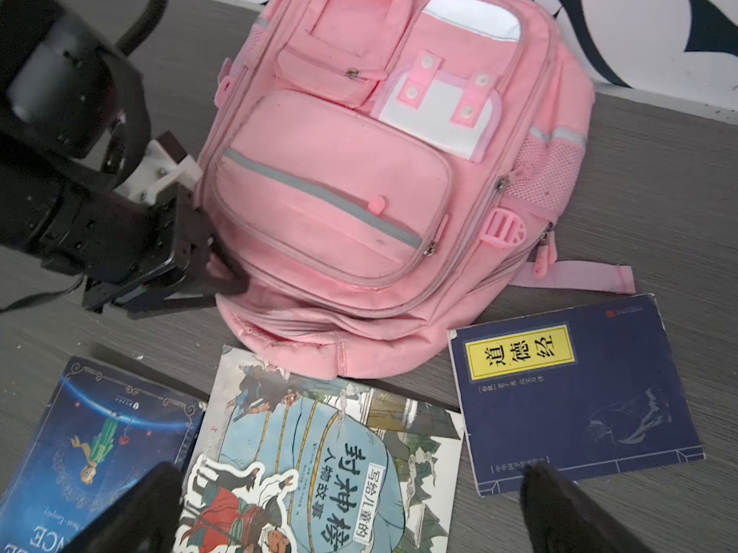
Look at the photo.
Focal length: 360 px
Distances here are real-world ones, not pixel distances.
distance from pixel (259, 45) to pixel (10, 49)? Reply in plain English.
Between pixel (259, 45) and pixel (10, 49), the distance is 26.1 centimeters.
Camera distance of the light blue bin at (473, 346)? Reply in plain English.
I don't see the light blue bin anywhere in the frame.
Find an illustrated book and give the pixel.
(326, 438)
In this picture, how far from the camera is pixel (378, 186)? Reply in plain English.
Relative to the camera, pixel (378, 186) sits at a depth of 31.2 centimeters.
